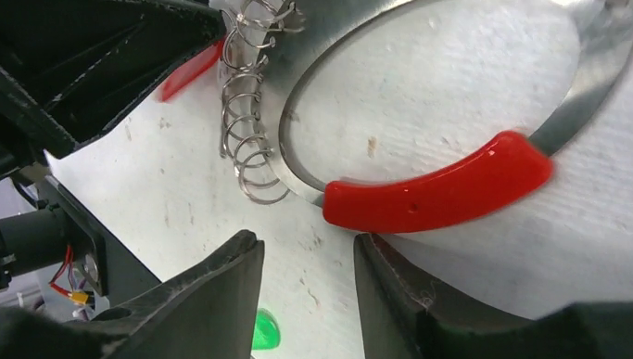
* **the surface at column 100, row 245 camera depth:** 38.5 cm
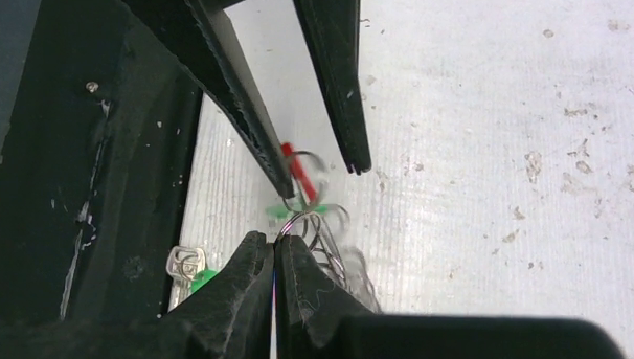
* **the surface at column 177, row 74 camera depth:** 32.1 cm
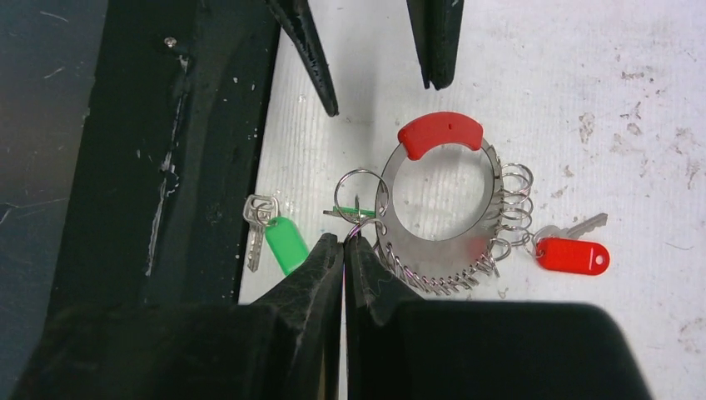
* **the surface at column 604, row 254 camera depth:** 23.8 cm
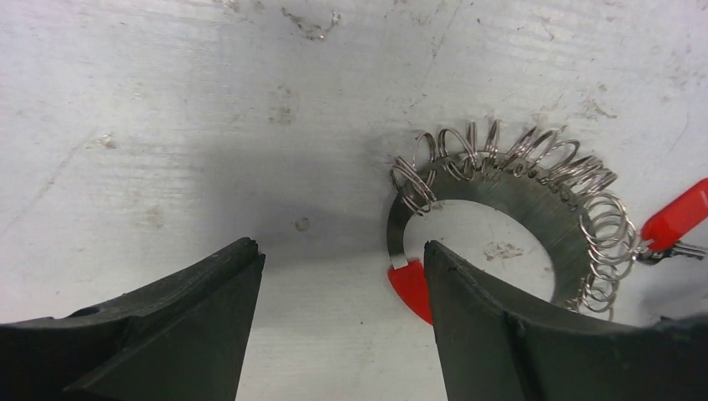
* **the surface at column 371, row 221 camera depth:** 16.0 cm
